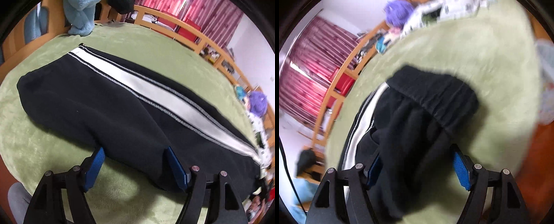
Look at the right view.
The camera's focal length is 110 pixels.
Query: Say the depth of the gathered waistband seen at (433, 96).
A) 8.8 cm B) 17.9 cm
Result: A
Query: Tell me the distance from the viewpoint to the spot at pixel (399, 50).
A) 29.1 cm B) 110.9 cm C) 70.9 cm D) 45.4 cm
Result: D
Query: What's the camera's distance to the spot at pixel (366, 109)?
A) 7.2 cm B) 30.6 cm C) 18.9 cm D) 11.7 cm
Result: C
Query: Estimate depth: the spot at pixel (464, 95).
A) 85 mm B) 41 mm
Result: A
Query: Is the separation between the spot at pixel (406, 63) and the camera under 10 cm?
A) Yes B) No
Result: B
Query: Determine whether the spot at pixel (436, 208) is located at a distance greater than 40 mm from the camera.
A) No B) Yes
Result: B
